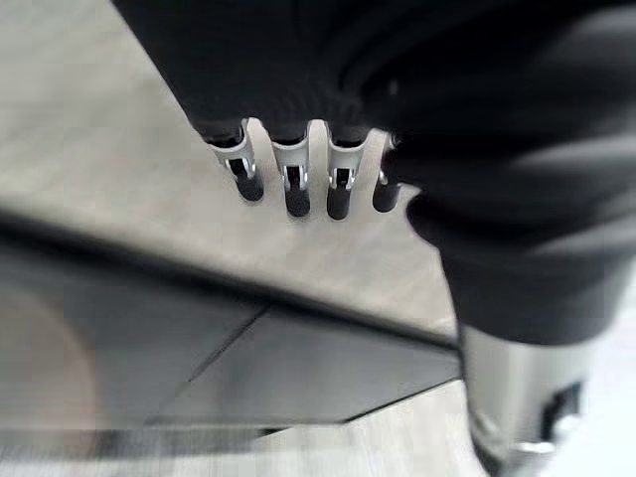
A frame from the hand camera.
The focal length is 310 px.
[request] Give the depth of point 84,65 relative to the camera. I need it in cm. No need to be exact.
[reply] Relative to the camera, point 84,65 sits at a depth of 11 centimetres.
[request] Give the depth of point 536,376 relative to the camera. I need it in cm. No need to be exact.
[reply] Relative to the camera, point 536,376 sits at a depth of 8 centimetres.
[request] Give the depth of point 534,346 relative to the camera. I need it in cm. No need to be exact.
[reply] Relative to the camera, point 534,346 sits at a depth of 7 centimetres.
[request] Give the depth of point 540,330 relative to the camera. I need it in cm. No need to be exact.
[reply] Relative to the camera, point 540,330 sits at a depth of 7 centimetres.
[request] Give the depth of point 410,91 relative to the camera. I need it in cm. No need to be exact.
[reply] Relative to the camera, point 410,91 sits at a depth of 5 centimetres.
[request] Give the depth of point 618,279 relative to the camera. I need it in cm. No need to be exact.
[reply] Relative to the camera, point 618,279 sits at a depth of 6 centimetres.
